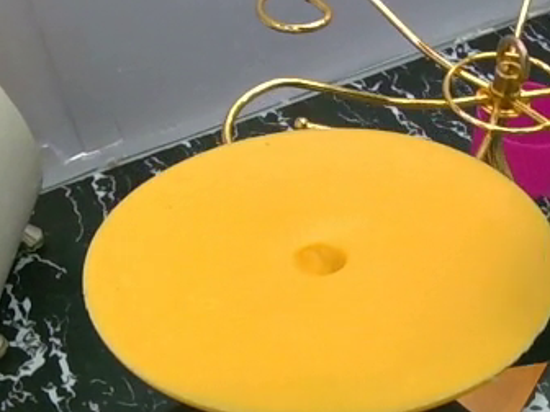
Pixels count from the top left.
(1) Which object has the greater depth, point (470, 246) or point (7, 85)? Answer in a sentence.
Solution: In terms of distance to the camera, between point (470, 246) and point (7, 85) the larger belongs to point (7, 85).
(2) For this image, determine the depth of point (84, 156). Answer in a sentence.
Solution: The scene depth at point (84, 156) is 29.3 in.
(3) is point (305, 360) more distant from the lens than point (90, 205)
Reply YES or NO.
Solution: NO
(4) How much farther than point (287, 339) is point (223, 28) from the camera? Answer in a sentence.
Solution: Relative to point (287, 339), point (223, 28) is further back by 25.5 in.
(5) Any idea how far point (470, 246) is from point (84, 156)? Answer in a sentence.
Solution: The Euclidean distance from point (470, 246) to point (84, 156) measures 27.3 in.
